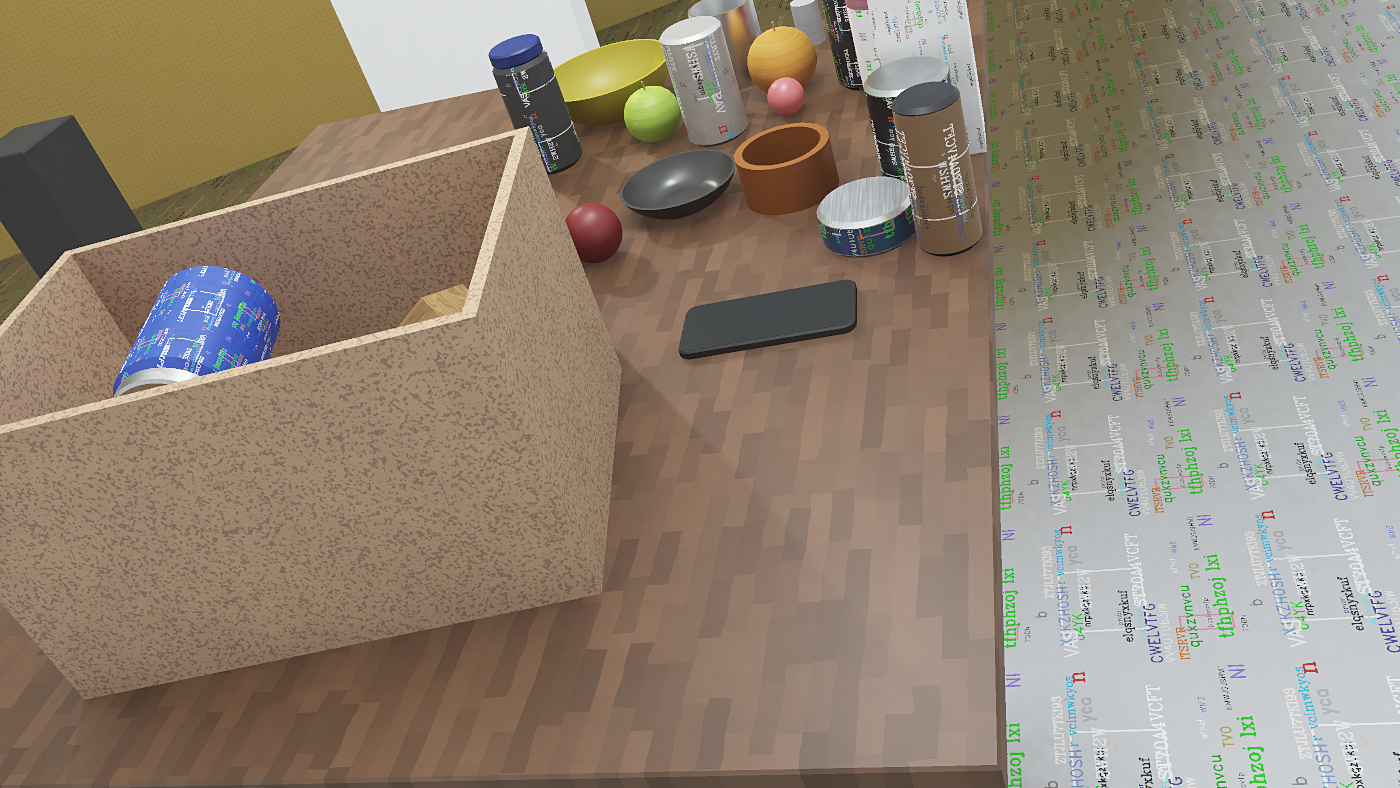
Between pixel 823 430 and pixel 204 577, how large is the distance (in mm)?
424

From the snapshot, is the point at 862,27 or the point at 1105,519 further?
the point at 1105,519

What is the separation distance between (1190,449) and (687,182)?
105.7 centimetres

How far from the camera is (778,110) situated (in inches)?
51.30

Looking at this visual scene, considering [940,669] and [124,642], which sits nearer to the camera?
[940,669]

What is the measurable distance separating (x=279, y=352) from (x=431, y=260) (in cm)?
15.8

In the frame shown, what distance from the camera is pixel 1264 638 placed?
1582mm

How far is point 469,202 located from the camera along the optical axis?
0.905 m

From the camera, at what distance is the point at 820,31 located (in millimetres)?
1455

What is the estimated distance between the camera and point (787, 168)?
1111 mm

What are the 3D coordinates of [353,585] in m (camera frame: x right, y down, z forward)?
(-0.224, 0.124, 0.787)

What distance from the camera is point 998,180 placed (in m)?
2.726

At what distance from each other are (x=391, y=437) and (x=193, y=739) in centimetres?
25.6

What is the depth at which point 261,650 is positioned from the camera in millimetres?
822

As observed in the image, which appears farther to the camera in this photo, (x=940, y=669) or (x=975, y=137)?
(x=975, y=137)

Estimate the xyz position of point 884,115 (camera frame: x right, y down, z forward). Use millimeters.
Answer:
(158, -238, 1041)

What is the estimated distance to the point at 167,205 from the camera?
13.620 feet
